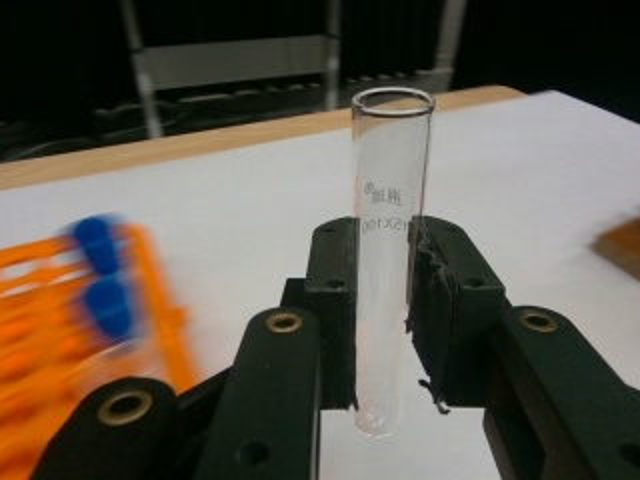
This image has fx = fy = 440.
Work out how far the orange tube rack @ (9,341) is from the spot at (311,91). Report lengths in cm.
233.0
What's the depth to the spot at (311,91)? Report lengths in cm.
236.1
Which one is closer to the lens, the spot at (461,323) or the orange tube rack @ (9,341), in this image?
spot at (461,323)
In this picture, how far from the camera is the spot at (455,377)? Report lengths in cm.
8.0
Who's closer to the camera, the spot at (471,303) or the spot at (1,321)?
spot at (471,303)
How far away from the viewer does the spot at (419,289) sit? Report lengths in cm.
9.2
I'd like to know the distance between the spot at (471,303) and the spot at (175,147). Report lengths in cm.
46.3
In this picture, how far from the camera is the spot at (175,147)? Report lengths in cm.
48.4
